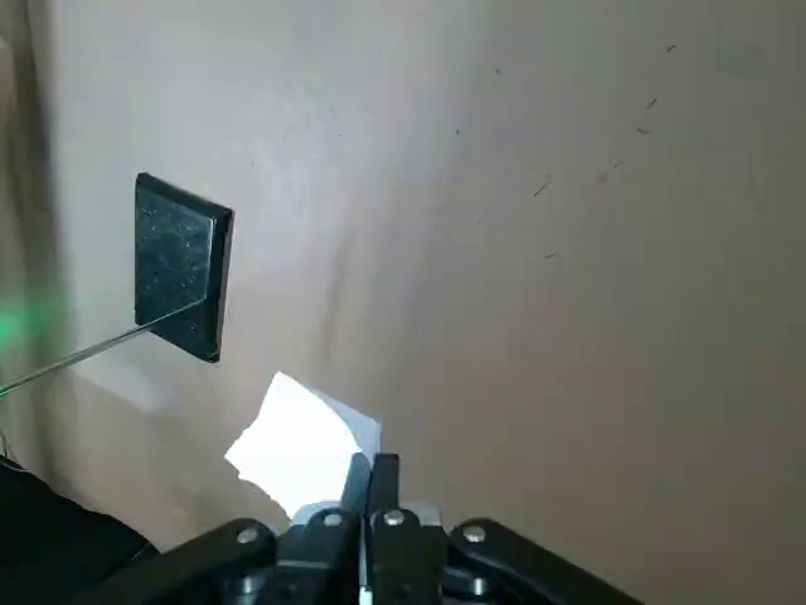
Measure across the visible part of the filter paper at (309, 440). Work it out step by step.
Actual size ≈ 4.1 cm
Edges: (273, 499), (335, 400)
Apparent size = √((335 − 273)² + (499 − 400)²) = 117 px
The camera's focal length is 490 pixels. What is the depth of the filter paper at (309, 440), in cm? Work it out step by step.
Distance = focal length × actual size ÷ apparent size = 490 × 4.1 ÷ 117 = 17.2 cm
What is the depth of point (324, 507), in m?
0.114
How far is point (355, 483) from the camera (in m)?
0.126
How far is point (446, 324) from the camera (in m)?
0.482
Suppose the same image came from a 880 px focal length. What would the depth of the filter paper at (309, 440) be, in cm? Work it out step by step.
Distance = focal length × actual size ÷ apparent size = 880 × 4.1 ÷ 117 = 30.8 cm
